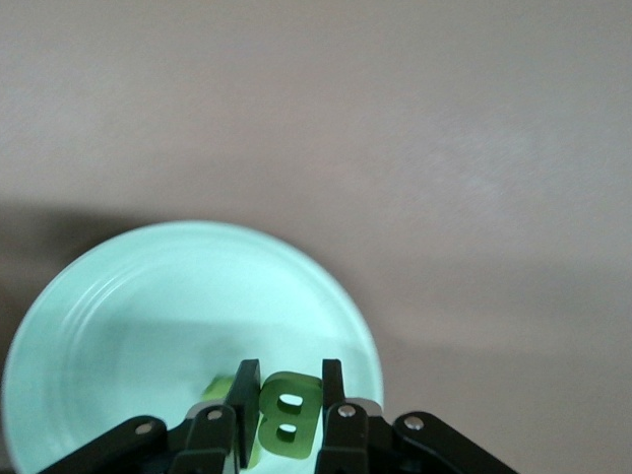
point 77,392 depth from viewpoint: 22.4 cm
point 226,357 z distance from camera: 23.1 cm
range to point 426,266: 24.0 cm
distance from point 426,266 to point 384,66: 12.1 cm
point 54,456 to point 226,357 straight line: 10.8 cm
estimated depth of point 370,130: 23.1 cm
